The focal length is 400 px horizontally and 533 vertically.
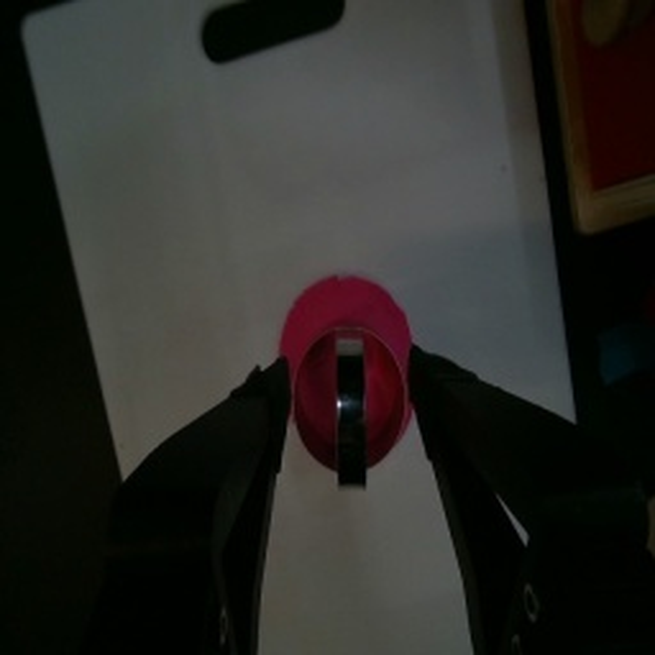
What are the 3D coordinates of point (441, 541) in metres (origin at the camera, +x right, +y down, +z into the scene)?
(0.072, 0.101, 0.251)

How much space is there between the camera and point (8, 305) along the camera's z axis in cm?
23.3

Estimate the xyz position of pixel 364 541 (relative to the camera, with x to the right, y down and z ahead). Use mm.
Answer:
(23, 100, 250)

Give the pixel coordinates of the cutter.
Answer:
(351, 431)

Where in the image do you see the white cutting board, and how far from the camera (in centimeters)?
[154,257], 23.2 centimeters

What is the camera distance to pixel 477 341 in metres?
0.24

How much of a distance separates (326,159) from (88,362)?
0.548ft

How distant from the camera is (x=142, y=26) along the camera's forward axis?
22.1 cm

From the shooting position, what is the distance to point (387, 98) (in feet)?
0.75

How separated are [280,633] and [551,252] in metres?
0.24

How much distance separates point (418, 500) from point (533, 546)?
18.4 cm

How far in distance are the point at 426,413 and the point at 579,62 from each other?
18.0cm

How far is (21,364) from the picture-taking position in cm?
23.6

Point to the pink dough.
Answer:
(313, 321)

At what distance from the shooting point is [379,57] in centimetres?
22.5

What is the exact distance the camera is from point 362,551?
251 mm

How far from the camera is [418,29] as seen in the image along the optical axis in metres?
0.22
